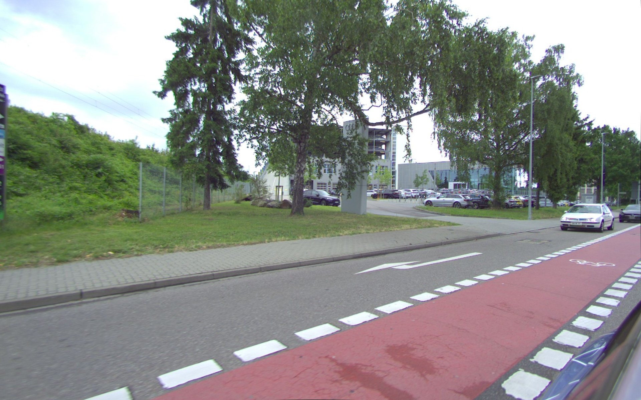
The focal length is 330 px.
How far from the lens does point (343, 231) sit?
496 inches

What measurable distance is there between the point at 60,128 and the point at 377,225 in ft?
75.9

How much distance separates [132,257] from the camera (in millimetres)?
7043

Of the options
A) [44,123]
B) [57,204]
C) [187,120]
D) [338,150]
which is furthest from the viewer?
[44,123]

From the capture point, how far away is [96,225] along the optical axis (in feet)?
35.8

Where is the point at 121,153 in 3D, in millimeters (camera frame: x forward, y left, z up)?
(30882, 18112, 3792)

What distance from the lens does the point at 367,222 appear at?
50.1ft

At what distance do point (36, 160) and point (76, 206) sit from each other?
6.82 meters

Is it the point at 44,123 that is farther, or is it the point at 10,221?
the point at 44,123

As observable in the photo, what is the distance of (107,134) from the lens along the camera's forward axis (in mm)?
32215

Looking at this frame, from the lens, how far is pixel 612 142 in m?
51.8

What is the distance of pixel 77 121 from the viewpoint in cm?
2696

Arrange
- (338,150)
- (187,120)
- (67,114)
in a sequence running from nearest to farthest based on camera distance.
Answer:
(187,120) < (338,150) < (67,114)

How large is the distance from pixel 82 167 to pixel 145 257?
17574 millimetres

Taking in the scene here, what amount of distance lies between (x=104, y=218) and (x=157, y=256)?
6.10 metres

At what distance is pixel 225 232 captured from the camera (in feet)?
34.3

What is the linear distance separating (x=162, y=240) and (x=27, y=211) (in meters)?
5.00

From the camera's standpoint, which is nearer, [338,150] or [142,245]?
[142,245]

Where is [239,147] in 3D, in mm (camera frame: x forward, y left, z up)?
(17998, 4179, 2551)

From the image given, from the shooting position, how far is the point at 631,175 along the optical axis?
167ft

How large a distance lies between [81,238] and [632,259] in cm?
1392

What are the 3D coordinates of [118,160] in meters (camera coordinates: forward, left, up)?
(27.32, 16.31, 2.82)

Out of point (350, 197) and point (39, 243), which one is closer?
point (39, 243)
